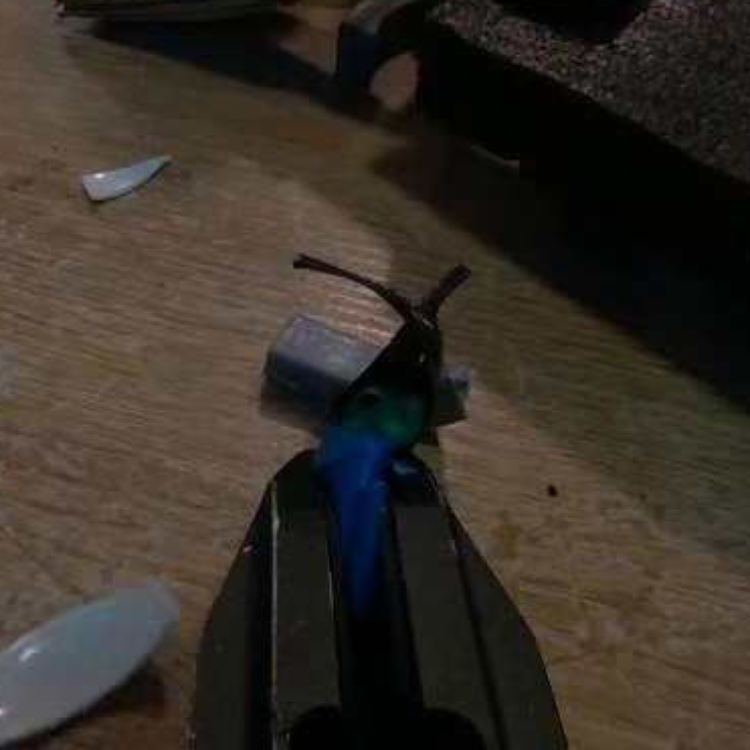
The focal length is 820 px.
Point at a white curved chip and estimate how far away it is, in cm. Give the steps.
Position in the image: (33, 680)
Edge pixels: (6, 647), (54, 727)
Apparent span = sqrt((54 - 6)^2 + (727 - 647)^2) = 93 px
Real span ≈ 1.1 cm
Distance = focal length * real span / apparent span = 820 * 1.1 / 93 = 9.7 cm
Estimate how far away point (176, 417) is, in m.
0.130
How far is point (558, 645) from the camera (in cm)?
10.4
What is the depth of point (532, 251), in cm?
15.6
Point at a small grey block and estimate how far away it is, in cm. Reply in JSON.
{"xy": [324, 356], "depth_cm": 12.8}
